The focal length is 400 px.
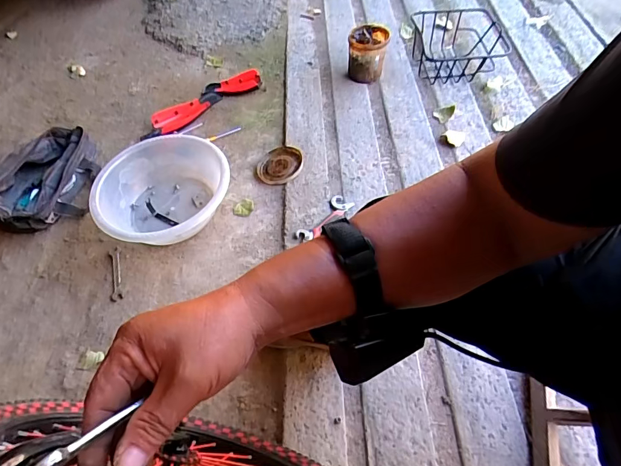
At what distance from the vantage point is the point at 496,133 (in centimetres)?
112.6

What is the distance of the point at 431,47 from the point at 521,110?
0.327 meters

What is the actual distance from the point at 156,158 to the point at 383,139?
2.028 feet

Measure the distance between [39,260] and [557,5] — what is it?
5.535 ft

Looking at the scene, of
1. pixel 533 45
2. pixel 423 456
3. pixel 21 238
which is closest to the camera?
pixel 423 456

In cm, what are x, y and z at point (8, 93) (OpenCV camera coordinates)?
(-112.3, -52.1, 140.6)

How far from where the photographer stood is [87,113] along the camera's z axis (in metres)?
1.336

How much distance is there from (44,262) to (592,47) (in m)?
1.641

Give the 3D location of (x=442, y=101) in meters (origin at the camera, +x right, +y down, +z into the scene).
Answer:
(0.361, -0.363, 1.157)

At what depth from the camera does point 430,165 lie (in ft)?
3.449

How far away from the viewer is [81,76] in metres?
1.433

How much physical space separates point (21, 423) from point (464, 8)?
150.2 cm

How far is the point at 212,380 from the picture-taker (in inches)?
9.39

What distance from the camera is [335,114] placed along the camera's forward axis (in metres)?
1.165

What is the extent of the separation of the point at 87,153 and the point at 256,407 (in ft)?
2.828

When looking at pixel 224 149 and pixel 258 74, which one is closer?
pixel 224 149

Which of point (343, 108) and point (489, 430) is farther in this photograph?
point (343, 108)

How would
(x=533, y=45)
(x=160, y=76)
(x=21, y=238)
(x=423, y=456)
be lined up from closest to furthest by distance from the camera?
(x=423, y=456), (x=21, y=238), (x=533, y=45), (x=160, y=76)

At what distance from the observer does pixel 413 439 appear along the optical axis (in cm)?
71.9

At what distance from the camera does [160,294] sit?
898 mm

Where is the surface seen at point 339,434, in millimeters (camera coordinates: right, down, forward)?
(49, 353, 718)

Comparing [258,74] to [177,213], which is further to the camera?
[258,74]

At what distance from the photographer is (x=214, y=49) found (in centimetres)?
147.1
